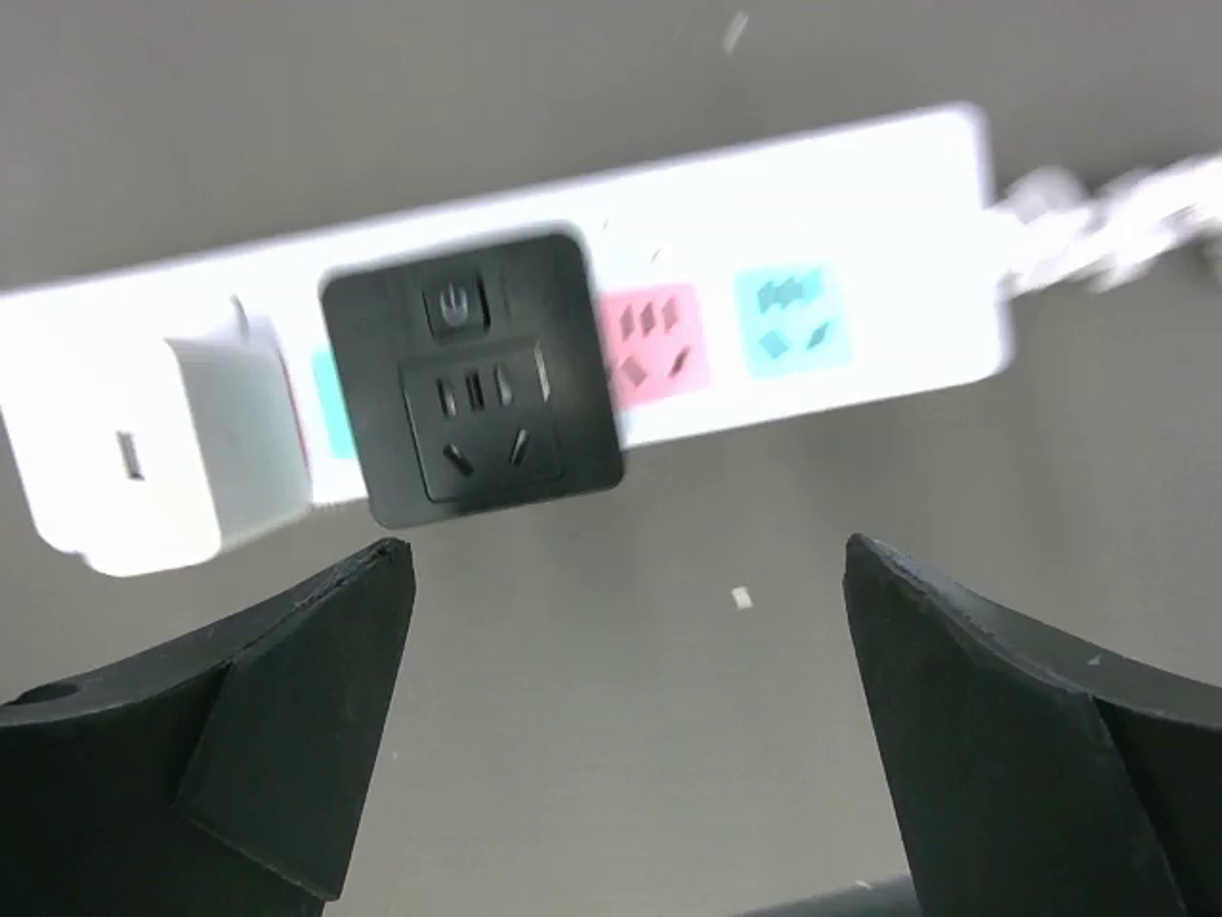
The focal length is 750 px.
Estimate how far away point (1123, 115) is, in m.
0.239
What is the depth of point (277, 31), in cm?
23.9
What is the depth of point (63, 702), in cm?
7.1
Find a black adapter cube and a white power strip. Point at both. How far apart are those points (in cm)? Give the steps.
Black adapter cube: at (468, 354), depth ≈ 16.2 cm
White power strip: at (860, 224), depth ≈ 21.4 cm
Offset in the image plane ≈ 11.2 cm
Depth offset = 21.4 - 16.2 = 5.2 cm
Total distance = √(offset in the image plane² + depth offset²) = √(11.2² + 5.2²) = 12.3 cm
